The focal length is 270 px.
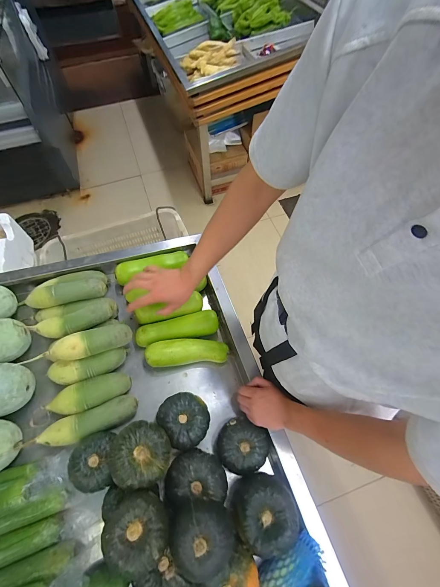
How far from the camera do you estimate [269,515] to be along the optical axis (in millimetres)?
501

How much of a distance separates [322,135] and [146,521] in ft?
1.972

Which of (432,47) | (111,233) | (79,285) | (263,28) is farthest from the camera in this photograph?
(263,28)

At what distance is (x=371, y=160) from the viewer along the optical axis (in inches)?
9.38

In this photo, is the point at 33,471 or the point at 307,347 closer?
the point at 307,347

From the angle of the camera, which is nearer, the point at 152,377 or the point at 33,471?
the point at 33,471

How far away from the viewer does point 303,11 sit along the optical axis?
4.678 feet

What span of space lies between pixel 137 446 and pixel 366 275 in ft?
1.607

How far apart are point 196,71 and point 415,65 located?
5.101 ft

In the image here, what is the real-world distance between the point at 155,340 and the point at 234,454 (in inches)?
12.39

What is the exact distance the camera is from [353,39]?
218 millimetres

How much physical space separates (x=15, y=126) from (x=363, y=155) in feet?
6.298

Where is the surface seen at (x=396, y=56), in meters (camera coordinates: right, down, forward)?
(0.131, -0.175, 0.198)

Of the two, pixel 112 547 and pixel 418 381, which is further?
pixel 112 547

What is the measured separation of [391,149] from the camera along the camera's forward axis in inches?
8.79

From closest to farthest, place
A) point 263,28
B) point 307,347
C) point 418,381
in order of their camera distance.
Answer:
1. point 418,381
2. point 307,347
3. point 263,28

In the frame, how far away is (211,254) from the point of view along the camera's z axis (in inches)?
20.75

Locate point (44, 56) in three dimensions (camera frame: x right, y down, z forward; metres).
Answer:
(-1.174, -1.578, 1.786)

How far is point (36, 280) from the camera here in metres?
0.723

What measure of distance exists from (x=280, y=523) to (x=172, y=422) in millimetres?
271

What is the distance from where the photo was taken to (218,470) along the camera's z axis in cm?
53.8

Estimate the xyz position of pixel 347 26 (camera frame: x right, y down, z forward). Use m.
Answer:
(0.104, -0.219, 0.219)

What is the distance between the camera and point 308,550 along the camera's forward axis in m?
0.497
